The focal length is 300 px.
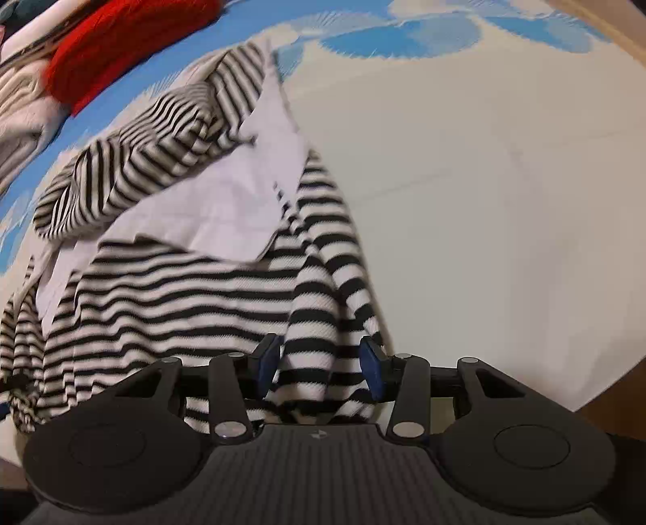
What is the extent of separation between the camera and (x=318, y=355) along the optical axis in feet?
0.471

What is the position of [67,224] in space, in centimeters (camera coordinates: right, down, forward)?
(-29.8, -5.6, 26.2)

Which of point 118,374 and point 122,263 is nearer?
point 118,374

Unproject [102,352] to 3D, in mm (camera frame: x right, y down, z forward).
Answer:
(-193, 72, 212)

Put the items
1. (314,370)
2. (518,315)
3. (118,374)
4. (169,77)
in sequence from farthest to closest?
1. (169,77)
2. (118,374)
3. (518,315)
4. (314,370)

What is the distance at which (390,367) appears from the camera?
9.8 cm

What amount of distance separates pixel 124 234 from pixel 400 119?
28.0cm

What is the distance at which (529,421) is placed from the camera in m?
0.052

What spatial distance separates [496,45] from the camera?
0.284m

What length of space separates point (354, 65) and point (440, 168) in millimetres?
203

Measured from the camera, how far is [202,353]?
19.8cm

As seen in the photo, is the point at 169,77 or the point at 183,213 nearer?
the point at 183,213

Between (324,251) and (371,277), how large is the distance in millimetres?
35

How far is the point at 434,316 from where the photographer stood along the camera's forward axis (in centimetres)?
17.7

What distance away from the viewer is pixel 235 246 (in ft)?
0.753

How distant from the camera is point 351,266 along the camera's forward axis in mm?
187

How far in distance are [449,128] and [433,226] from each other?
11.1cm

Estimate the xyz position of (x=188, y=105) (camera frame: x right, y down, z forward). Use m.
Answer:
(-0.144, -0.182, 0.273)

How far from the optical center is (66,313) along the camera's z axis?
237 mm

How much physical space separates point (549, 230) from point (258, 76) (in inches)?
13.80

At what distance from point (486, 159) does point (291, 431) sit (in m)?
0.249

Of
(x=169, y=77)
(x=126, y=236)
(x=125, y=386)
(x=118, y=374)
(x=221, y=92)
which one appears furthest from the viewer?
(x=169, y=77)

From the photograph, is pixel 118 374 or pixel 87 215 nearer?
pixel 118 374
